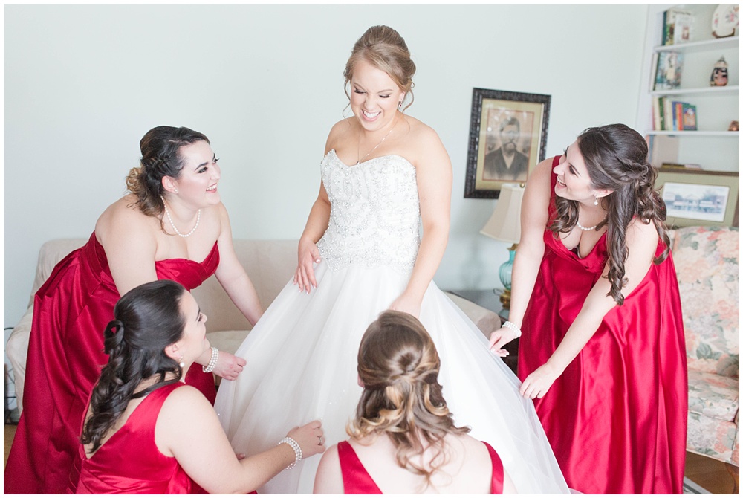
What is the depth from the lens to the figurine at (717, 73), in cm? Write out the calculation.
Edge pixels: (721, 56), (721, 86)
True size across the view ≈ 18.8 cm
Size in the image = 86 - 56 = 30 px
Focal length ≈ 620 px
Distance = focal length × true size / size in the image = 620 × 18.8 / 30 = 388.5 cm
